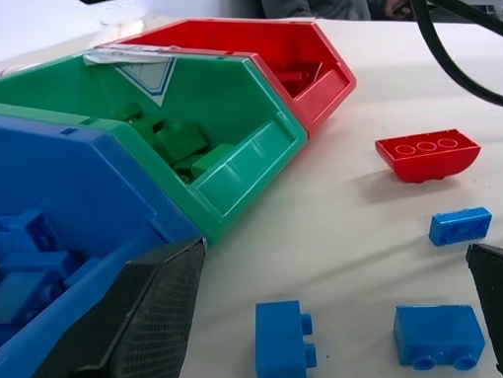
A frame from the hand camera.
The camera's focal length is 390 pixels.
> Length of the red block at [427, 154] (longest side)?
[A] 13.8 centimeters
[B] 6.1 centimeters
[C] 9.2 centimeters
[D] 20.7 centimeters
B
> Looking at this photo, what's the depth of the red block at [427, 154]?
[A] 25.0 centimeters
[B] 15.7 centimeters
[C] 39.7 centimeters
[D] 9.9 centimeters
A
